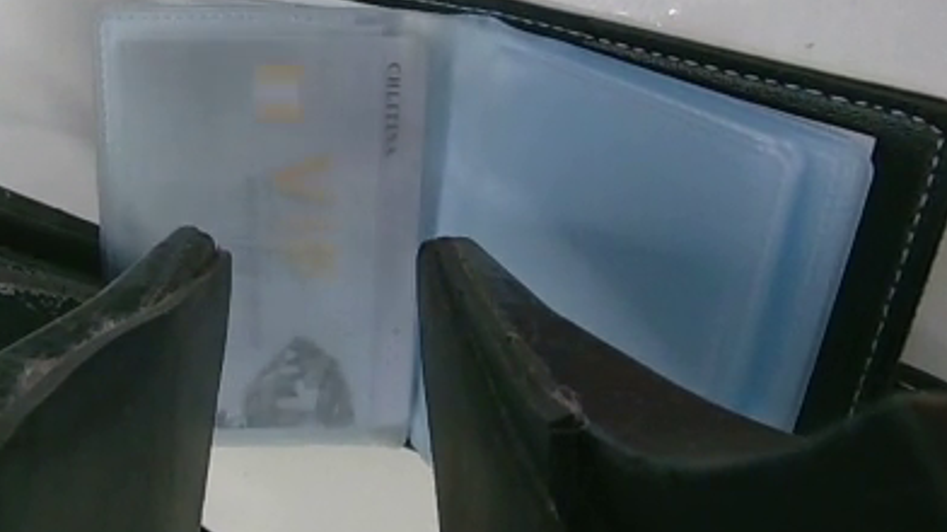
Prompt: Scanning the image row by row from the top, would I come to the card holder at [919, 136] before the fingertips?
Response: yes

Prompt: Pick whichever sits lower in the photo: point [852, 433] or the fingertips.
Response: point [852, 433]

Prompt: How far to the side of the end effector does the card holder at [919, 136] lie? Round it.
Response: 0.08 m to the right

